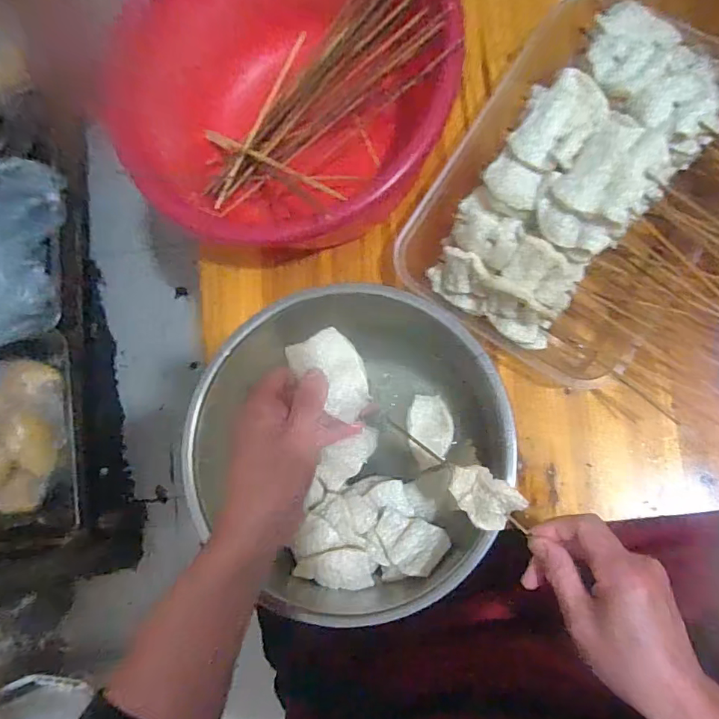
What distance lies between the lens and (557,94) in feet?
1.298

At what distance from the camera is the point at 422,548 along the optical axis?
17.11 inches

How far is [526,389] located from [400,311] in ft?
0.527

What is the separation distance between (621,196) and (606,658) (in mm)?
333

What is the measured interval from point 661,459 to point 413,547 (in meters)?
0.276

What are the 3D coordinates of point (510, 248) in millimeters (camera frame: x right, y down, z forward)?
(137, -95, 431)

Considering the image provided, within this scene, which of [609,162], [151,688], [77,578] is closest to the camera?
[151,688]

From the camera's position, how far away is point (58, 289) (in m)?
1.104

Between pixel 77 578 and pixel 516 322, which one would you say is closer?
pixel 516 322

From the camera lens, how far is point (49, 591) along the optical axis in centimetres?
126.4

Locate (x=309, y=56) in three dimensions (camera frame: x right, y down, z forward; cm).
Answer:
(-4.4, -31.3, 58.0)

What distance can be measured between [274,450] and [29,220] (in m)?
0.955

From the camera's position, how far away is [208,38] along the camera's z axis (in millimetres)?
633

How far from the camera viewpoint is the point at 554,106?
39.4cm

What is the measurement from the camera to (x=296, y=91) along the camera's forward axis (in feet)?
1.926

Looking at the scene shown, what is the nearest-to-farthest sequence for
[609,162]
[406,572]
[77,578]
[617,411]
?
[609,162] → [406,572] → [617,411] → [77,578]

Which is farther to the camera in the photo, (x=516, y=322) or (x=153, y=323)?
(x=153, y=323)

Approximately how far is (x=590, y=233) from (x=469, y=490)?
0.772ft

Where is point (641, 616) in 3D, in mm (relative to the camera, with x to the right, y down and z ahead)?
(179, 163, 259)

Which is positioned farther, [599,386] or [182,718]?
[599,386]

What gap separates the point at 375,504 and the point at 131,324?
3.636 feet

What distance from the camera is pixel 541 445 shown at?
1.603ft

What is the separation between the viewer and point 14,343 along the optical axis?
1.095 meters
